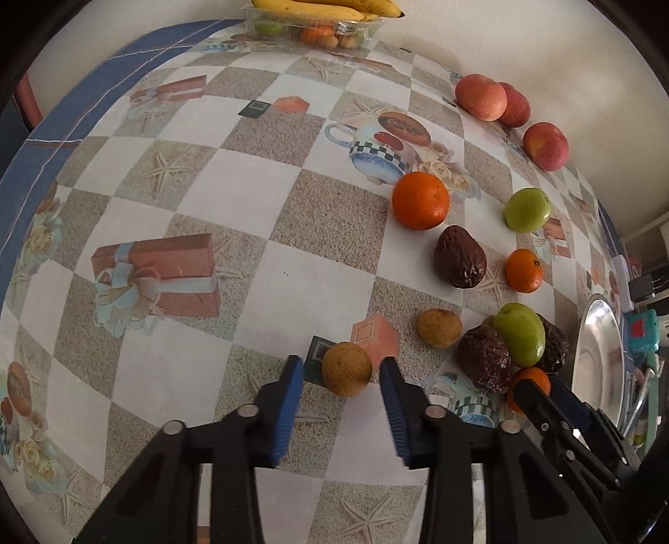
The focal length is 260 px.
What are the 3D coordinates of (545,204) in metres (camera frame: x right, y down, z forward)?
(0.175, -0.076, 0.155)

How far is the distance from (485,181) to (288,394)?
0.250m

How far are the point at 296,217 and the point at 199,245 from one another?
6.1cm

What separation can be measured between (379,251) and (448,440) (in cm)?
11.9

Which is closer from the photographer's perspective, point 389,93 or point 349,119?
point 349,119

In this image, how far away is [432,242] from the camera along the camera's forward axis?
0.170m

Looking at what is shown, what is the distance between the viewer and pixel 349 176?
169mm

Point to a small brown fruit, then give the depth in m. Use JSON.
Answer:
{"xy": [346, 368], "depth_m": 0.112}

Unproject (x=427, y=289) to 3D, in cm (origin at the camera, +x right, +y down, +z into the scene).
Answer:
(5.8, -0.3, 16.0)

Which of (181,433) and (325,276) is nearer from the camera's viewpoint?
(181,433)

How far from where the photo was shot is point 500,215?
7.90 inches

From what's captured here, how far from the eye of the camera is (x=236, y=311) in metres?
0.129

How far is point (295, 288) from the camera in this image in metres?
0.140

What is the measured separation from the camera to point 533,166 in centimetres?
25.3

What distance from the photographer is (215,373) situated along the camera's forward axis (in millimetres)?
119

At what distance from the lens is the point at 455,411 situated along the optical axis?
5.59 inches

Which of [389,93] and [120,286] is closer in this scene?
[120,286]

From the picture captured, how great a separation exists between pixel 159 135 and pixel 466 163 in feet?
0.914
